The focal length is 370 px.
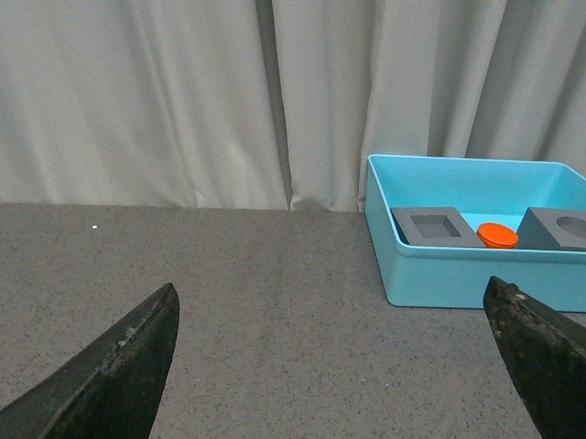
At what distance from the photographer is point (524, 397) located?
0.085 m

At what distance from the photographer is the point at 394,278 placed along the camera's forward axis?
1.412ft

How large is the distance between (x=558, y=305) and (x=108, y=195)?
68.8 centimetres

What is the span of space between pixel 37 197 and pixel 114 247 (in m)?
0.221

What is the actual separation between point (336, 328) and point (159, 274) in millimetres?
247

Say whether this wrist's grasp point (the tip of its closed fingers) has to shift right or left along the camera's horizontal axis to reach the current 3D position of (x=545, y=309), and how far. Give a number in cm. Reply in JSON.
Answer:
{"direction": "right", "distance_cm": 4.9}

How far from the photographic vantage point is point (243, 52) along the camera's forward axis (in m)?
0.491

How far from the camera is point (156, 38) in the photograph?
49.6cm

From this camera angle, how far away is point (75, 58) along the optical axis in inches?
19.65

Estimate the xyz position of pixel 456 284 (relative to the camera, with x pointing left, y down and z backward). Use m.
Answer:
(-0.191, 0.070, -0.424)

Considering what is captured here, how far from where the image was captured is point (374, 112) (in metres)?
0.533

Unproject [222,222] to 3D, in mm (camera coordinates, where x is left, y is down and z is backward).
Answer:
(116, -4, -606)

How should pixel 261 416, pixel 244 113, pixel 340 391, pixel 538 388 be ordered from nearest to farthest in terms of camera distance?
pixel 538 388, pixel 261 416, pixel 340 391, pixel 244 113

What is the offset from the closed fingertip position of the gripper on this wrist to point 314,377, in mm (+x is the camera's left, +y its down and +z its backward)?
(-14, 134, -269)

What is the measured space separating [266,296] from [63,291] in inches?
10.23

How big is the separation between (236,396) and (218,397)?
18mm

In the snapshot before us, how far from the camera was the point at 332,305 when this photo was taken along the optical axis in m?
0.455

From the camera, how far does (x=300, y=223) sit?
1.998 feet

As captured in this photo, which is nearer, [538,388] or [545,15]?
[538,388]

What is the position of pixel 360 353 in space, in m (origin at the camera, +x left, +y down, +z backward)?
(-0.074, 0.140, -0.396)

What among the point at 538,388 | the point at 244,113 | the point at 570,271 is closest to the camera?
the point at 538,388

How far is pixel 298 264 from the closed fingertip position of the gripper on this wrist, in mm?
420

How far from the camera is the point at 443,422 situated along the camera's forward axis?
335 millimetres

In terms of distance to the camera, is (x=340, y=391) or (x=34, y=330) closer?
(x=340, y=391)

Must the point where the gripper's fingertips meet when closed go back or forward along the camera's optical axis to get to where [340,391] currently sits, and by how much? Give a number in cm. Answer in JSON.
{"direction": "forward", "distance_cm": 25.7}

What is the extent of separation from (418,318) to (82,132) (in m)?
0.560

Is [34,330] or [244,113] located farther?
[244,113]
